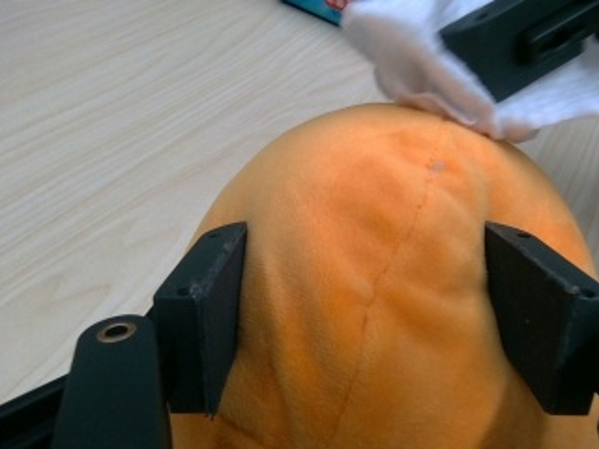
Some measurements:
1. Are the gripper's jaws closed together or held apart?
Held apart
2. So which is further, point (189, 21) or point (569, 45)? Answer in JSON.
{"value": "point (189, 21)"}
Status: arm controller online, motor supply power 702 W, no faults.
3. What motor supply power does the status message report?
The motor supply power is reported as 702 W.
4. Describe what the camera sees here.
A black two-jawed gripper is around a soft orange plush-like object with a seam running down it. Behind it, a white cloth or tissue touches the top of the object, with another black mechanical part next to it. Everything is over a pale wood-grain surface, and a bit of something blue-green shows at the top edge.
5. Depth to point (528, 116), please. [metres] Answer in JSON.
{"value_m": 0.100}
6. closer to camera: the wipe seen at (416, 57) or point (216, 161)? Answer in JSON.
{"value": "wipe seen at (416, 57)"}
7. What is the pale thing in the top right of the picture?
A white cloth or tissue
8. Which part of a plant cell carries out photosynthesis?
The chloroplast
